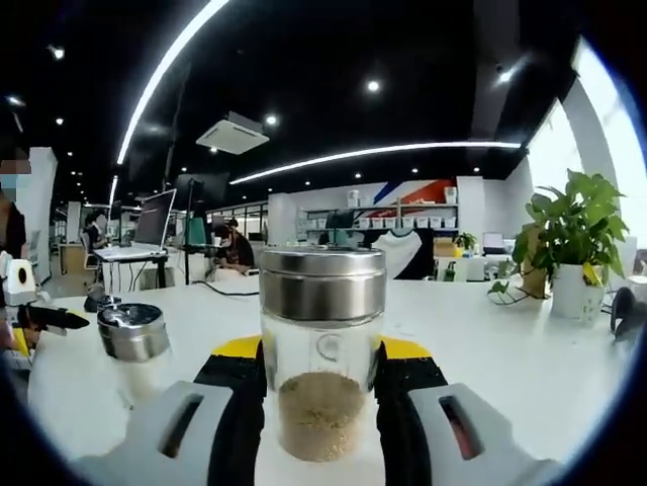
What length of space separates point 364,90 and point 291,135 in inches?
68.83

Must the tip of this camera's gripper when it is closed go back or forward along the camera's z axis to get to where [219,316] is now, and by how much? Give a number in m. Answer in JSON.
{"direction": "forward", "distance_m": 0.299}

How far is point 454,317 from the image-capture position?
0.408m

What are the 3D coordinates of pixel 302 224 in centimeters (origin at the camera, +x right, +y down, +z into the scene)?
(-53.9, -52.9, 621.2)

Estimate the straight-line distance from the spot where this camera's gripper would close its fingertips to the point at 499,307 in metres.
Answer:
0.578

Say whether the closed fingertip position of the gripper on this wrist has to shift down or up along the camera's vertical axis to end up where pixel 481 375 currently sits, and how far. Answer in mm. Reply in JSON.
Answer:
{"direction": "down", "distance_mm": 121}

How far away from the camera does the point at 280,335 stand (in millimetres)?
77

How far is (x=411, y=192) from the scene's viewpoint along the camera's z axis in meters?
4.888

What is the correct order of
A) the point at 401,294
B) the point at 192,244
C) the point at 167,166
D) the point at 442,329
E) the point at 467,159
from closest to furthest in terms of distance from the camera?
the point at 442,329, the point at 401,294, the point at 167,166, the point at 192,244, the point at 467,159

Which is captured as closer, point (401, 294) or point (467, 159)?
point (401, 294)

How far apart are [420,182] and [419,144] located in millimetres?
1854

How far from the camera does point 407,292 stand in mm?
691

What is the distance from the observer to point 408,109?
8.801 ft

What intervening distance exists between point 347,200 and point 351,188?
46.8 cm

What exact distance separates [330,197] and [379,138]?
2508 millimetres

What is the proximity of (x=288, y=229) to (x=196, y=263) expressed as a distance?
13.774 ft

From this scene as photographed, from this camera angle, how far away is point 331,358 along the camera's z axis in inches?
2.95

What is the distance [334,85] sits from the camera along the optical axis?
2.332 metres

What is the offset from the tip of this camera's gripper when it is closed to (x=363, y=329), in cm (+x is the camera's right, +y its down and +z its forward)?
(0.5, -2.1, -4.9)

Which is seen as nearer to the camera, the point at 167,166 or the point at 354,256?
the point at 354,256

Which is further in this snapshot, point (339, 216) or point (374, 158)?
point (374, 158)

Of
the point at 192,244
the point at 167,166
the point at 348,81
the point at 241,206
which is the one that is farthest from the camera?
the point at 241,206

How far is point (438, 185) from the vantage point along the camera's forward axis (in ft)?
14.797

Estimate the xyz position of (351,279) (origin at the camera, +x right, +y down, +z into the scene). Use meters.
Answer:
(0.011, 0.013, 0.075)

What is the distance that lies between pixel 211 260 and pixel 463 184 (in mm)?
5208

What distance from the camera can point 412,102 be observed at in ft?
8.162

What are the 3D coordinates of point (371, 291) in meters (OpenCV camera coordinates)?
(0.019, 0.019, 0.079)
